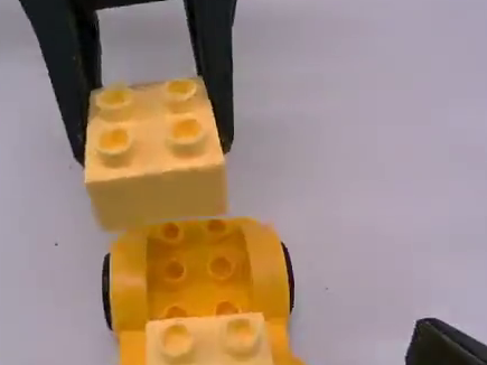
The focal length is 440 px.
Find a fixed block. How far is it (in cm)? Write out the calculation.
Pixel: (155, 169)
Edge pixels: (85, 161), (220, 147)
Apparent size = √((220 − 85)² + (161 − 147)²) = 136 px
Physical size ≈ 3.1 cm
Distance from the camera = focal length × physical size ÷ apparent size = 440 × 3.1 ÷ 136 = 10.0 cm
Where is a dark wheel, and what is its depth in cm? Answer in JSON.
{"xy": [286, 255], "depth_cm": 15.0}
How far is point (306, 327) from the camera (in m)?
0.15
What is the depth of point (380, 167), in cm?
21.0
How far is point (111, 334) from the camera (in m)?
0.15
